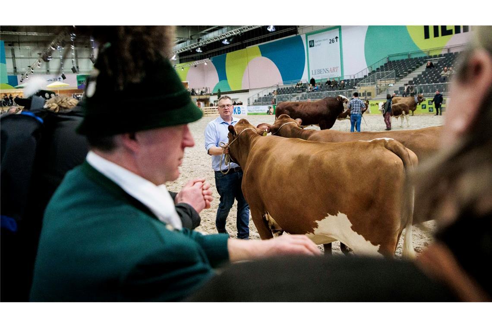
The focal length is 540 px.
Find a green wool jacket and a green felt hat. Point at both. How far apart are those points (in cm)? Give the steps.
Green wool jacket: pixel (116, 247), depth: about 134.7 cm
Green felt hat: pixel (136, 102), depth: about 139.6 cm
Difference in the image plane: about 36.8 cm
Depth difference = 139.6 - 134.7 = 4.9 cm
Total distance = sqrt(difference in the image plane^2 + depth difference^2) = sqrt(36.8^2 + 4.9^2) = 37.1 cm
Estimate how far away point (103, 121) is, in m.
1.394
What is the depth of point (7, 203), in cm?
156.0
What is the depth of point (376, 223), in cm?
208.4
